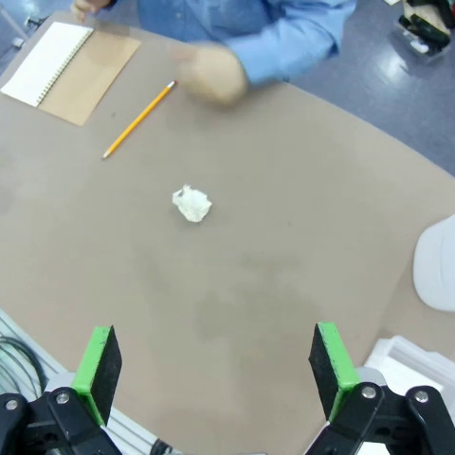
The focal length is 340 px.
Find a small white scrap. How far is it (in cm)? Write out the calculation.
Pixel: (192, 203)
Endpoints: (181, 189), (204, 216)
Span in pixels = √((204 − 181)² + (216 − 189)²) = 35 px
Real span ≈ 5.3 cm
Distance = focal length × real span ÷ span in pixels = 340 × 5.3 ÷ 35 = 51.5 cm
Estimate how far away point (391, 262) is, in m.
0.469
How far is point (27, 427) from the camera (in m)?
0.077
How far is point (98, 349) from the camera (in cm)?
11.5
